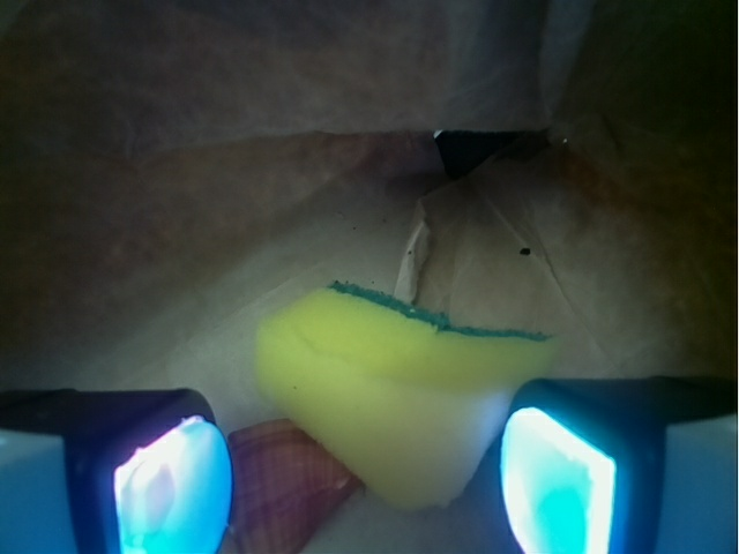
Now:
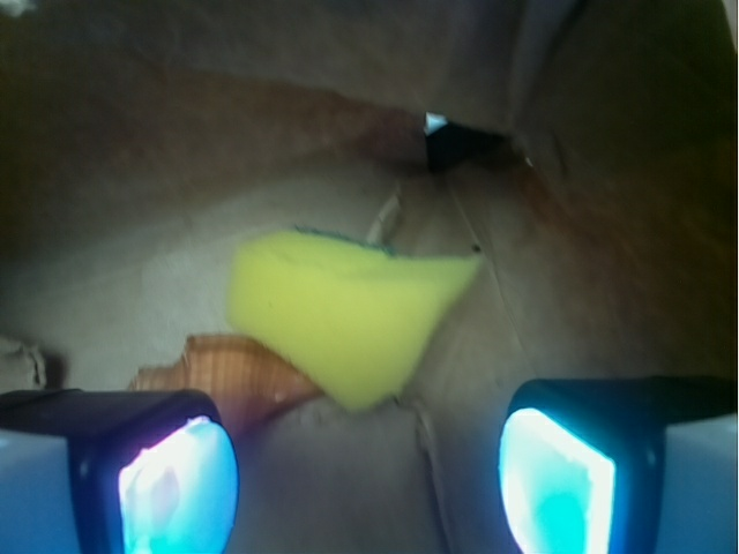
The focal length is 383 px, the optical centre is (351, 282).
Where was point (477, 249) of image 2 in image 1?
[526, 252]
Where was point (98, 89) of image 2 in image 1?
[66, 195]
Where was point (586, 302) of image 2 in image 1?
[669, 288]
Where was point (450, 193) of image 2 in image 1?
[479, 195]
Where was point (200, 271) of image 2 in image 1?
[226, 352]
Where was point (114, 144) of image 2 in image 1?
[103, 244]
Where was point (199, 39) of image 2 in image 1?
[151, 115]
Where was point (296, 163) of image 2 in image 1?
[300, 208]
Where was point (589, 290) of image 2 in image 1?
[670, 273]
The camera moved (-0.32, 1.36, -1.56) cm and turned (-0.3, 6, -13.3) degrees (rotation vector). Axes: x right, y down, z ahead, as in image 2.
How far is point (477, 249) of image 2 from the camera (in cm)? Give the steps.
Match in image 1: (526, 252)
Lens distortion: small
Corrected for the turn = (526, 252) rotated by (0.3, -6, 13.3) degrees = (482, 286)
Shift in y = 286 − 249 = 37 px
Pixels from centre = 286 − 282 = 4 px
Depth = (focal length × move down − pixels from centre × move ahead) / shift = (383 × 1.36 − 4 × (-1.56)) / 37 = (520.88 − (-6.24)) / 37 = 527.12 / 37 = 14.2 cm
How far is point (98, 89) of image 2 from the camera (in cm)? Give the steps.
Match in image 1: (66, 195)
Lens distortion: too large to triangulate
Estimated depth ≈ 9.5 cm
